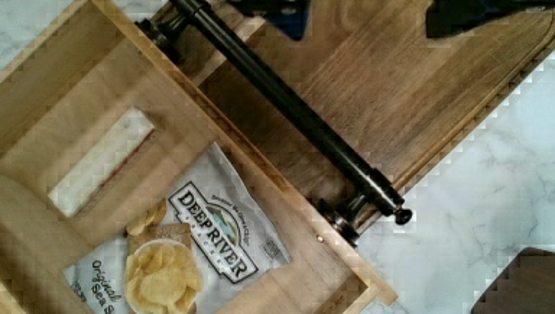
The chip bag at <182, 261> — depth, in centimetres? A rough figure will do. 40
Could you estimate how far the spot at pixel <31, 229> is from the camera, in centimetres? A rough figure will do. 45
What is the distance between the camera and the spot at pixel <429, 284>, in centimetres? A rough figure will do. 44
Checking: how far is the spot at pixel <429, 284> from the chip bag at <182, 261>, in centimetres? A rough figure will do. 24
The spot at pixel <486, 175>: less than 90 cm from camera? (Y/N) Y.
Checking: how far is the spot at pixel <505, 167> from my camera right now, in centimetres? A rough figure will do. 44
